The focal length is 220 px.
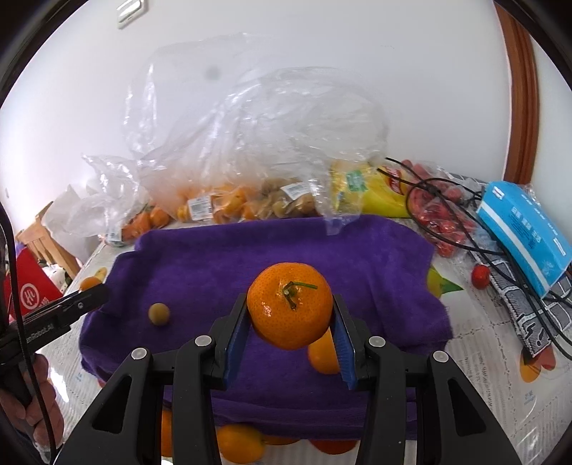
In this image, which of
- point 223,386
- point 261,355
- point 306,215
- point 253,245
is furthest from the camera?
point 306,215

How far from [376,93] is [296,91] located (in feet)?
0.728

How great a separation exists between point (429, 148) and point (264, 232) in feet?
1.160

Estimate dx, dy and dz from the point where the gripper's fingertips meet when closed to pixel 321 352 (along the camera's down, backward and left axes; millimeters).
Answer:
(37, -4, -20)

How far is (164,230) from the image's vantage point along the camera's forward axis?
0.284 meters

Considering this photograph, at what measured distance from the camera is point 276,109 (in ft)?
0.652

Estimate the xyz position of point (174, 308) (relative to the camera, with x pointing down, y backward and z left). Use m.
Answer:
(0.074, -0.215, 0.130)

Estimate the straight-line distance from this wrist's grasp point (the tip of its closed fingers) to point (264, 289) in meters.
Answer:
0.036

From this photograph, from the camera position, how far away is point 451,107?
272 millimetres

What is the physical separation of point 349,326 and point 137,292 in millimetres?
272

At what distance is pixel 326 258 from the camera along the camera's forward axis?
0.244 meters

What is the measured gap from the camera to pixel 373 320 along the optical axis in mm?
174

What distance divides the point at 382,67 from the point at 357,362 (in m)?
0.409

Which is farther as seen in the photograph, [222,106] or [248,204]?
[248,204]

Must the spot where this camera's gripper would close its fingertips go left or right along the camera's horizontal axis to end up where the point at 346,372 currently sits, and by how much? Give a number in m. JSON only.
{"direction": "right", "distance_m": 0.020}

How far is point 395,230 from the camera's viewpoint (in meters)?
0.216

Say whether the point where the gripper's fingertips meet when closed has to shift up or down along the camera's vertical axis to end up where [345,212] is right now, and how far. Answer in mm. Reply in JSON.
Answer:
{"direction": "up", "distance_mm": 71}

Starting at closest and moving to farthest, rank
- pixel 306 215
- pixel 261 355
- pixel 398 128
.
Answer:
pixel 261 355 < pixel 306 215 < pixel 398 128

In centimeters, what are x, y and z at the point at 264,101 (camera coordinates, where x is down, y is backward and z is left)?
(-14.3, -18.8, 2.6)

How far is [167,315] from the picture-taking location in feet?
0.640

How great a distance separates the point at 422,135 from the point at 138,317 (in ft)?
1.747

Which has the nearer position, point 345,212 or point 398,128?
point 345,212

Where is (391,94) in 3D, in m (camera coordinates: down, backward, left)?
(-0.256, -0.287, -0.175)

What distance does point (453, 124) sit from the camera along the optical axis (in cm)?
29.2

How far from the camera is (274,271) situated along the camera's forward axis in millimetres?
106

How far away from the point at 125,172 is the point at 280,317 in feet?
0.943

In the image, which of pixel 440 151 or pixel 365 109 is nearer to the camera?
pixel 365 109
